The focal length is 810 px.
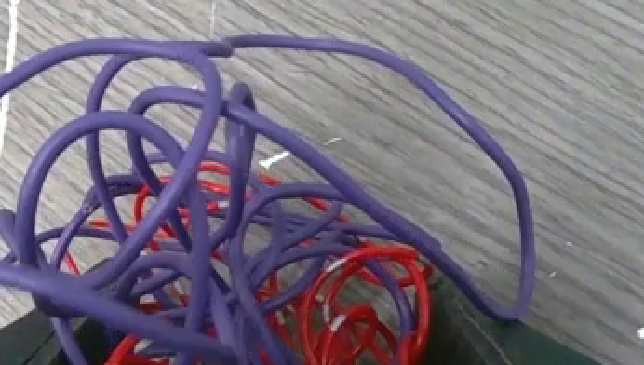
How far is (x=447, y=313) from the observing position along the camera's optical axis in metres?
0.122

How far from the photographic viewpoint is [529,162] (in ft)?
0.523

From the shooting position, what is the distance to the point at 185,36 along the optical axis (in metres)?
0.183

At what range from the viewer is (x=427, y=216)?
0.161 m

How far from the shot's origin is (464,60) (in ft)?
0.549

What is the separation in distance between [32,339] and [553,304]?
9.5 cm

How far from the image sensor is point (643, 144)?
6.12 inches

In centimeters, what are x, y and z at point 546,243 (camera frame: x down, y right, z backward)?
(1.1, 4.2, -15.5)

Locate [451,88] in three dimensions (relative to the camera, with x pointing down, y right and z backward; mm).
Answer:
(-19, 26, -167)

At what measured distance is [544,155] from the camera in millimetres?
159

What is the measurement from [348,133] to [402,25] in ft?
0.085

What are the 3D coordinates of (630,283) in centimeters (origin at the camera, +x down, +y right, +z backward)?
(1.9, 5.6, -15.0)

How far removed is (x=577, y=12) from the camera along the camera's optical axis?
0.164 m

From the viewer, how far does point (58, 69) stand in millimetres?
189
